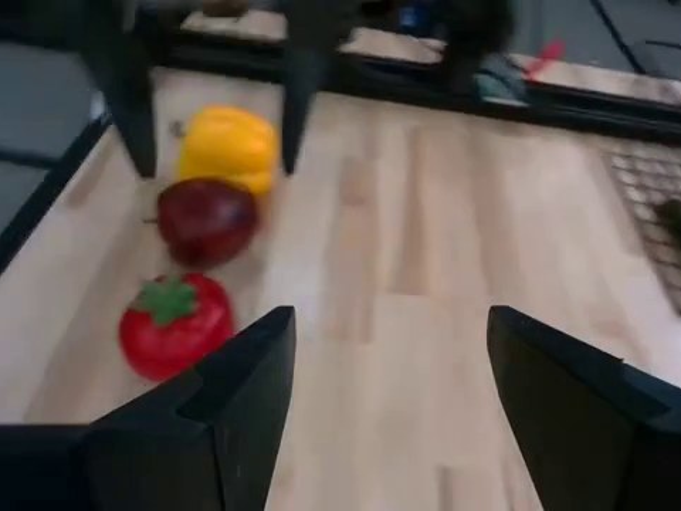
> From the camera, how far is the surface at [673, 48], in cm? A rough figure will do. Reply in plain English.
The camera sees the surface at [673, 48] at a depth of 284 centimeters.
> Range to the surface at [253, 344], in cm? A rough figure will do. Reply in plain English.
The surface at [253, 344] is at a depth of 8 centimeters.
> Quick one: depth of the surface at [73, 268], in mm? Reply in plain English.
The depth of the surface at [73, 268] is 351 millimeters.
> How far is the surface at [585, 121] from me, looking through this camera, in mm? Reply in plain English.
The camera sees the surface at [585, 121] at a depth of 549 millimeters.
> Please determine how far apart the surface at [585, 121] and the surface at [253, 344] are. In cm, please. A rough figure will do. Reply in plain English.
Going straight from the surface at [585, 121] to the surface at [253, 344] covers 59 centimeters.
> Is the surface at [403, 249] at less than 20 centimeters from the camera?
No
